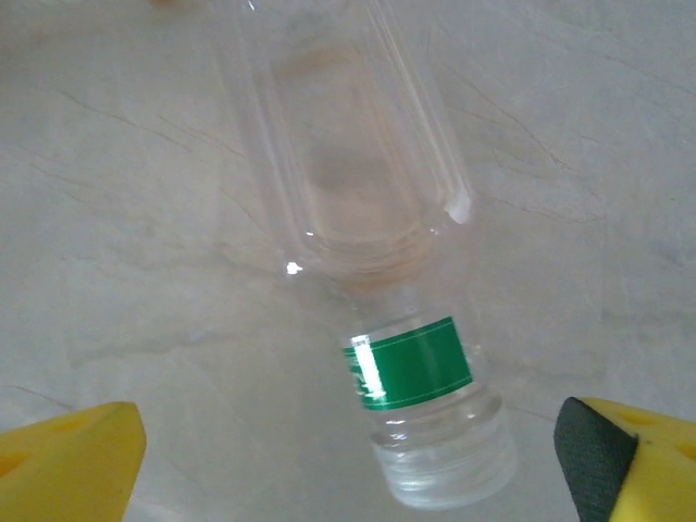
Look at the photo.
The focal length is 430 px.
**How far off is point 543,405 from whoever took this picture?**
Approx. 15.6 cm.

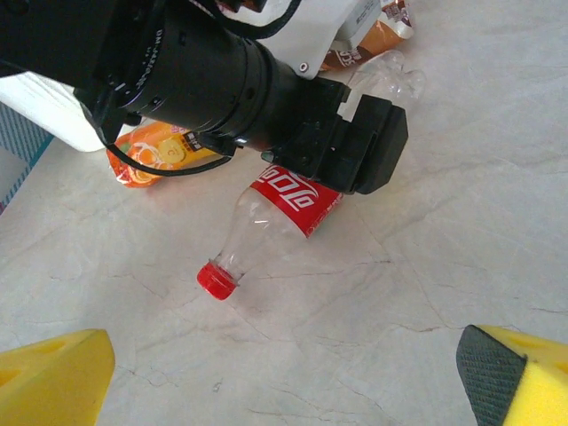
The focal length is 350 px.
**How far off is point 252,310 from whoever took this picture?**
Approx. 28.4 cm.

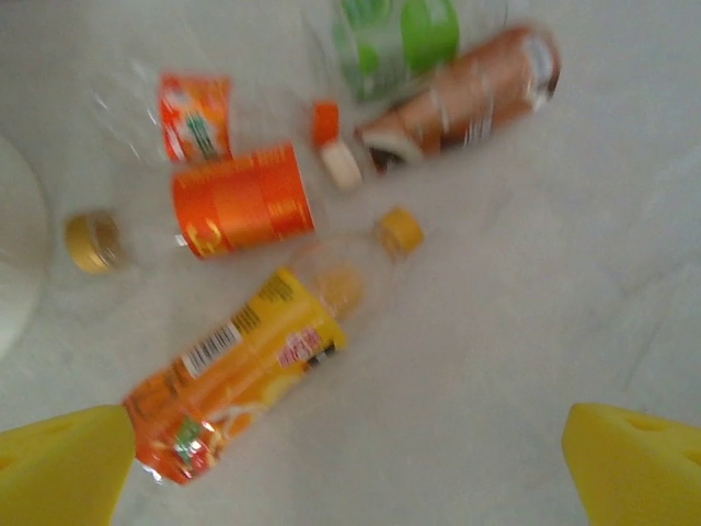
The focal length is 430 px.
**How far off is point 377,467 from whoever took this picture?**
Approx. 28.1 cm.

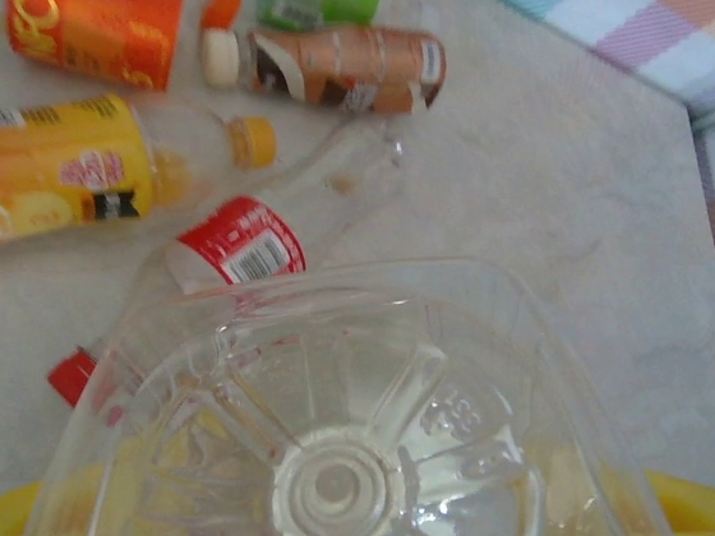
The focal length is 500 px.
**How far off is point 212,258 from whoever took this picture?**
Approx. 23.7 cm.

